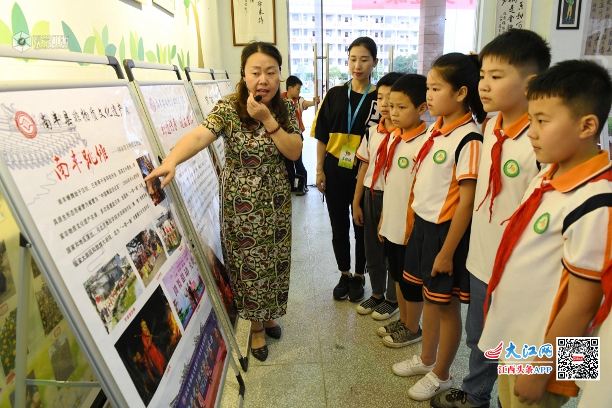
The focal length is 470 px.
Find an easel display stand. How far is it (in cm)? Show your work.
Location: (190, 182)
Opposite edges: (150, 64), (246, 368)
Apparent span = √((246 − 150)² + (368 − 64)²) = 319 px
True span ≈ 152.3 cm
Distance = focal length × true span ÷ apparent span = 470 × 152.3 ÷ 319 = 224.4 cm
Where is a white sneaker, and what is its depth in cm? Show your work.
Location: (412, 367)
Opposite edges: (391, 369), (435, 365)
Apparent span = √((435 − 391)² + (369 − 365)²) = 44 px
True span ≈ 20.0 cm
Distance = focal length × true span ÷ apparent span = 470 × 20.0 ÷ 44 = 213.6 cm
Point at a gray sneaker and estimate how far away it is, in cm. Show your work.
Location: (402, 338)
Opposite edges: (382, 342), (422, 333)
Apparent span = √((422 − 382)² + (342 − 333)²) = 41 px
True span ≈ 20.6 cm
Distance = focal length × true span ÷ apparent span = 470 × 20.6 ÷ 41 = 236.1 cm
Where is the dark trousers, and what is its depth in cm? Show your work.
Location: (343, 214)
Opposite edges: (330, 154), (355, 272)
Apparent span = √((355 − 330)² + (272 − 154)²) = 121 px
True span ≈ 70.4 cm
Distance = focal length × true span ÷ apparent span = 470 × 70.4 ÷ 121 = 273.5 cm
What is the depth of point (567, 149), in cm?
130.1
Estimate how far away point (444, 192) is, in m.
1.82
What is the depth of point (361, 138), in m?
2.59
